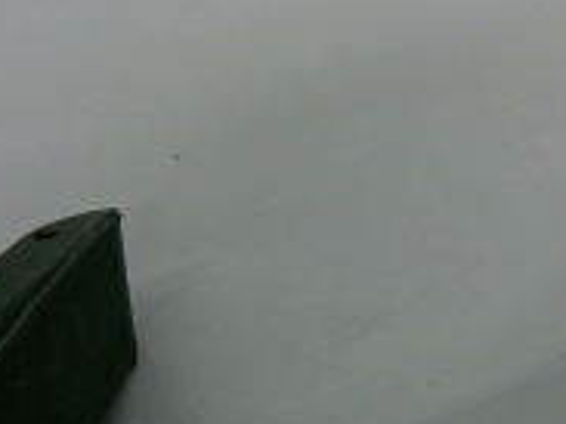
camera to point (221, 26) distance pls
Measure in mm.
141 millimetres
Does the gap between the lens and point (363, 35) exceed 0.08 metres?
Yes
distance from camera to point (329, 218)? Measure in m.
0.127 metres
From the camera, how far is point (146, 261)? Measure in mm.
129 millimetres
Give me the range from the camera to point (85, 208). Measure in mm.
134 millimetres
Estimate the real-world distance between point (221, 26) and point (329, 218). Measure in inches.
1.9 inches
